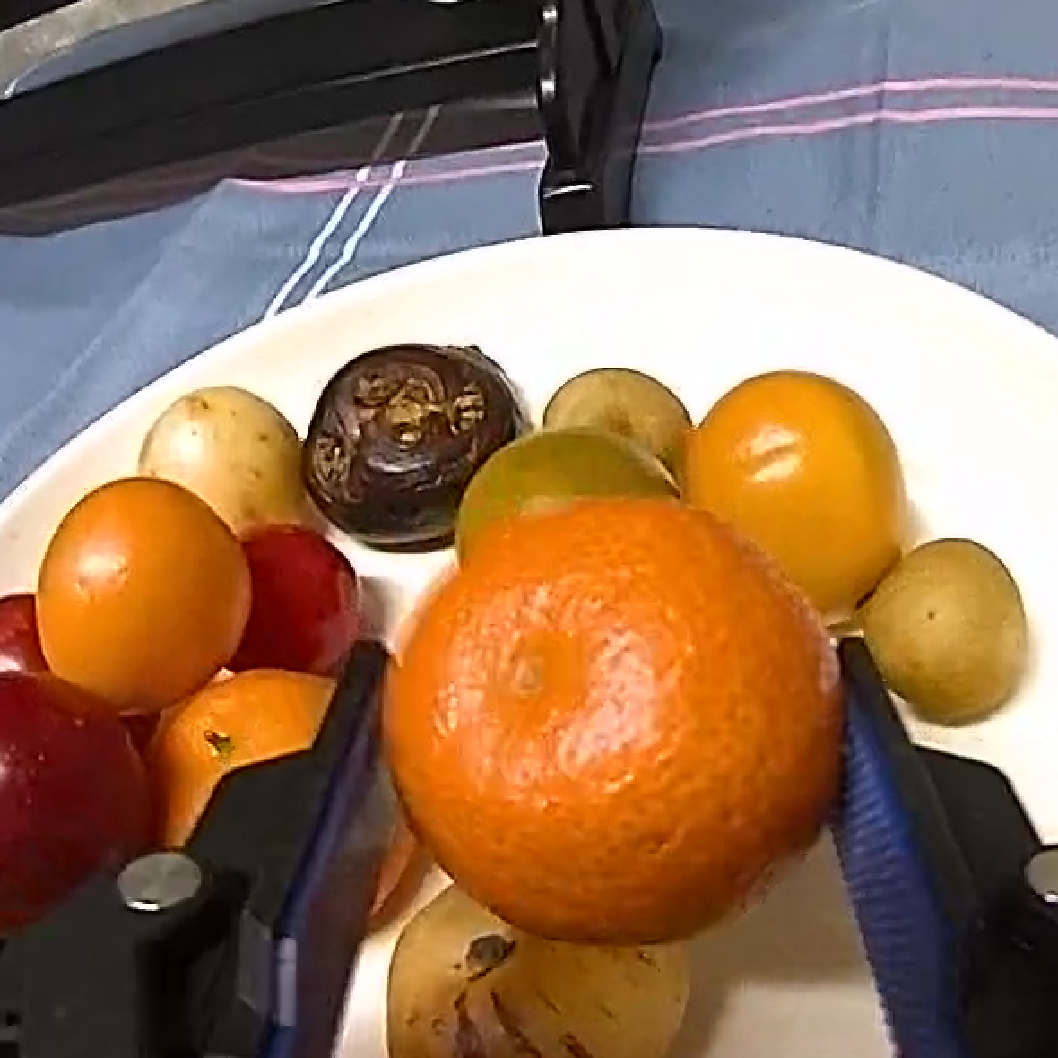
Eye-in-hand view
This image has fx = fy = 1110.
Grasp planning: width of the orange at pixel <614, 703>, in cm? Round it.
The orange at pixel <614, 703>: about 4 centimeters.
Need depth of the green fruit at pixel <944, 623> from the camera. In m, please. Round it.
Maybe 0.15 meters.
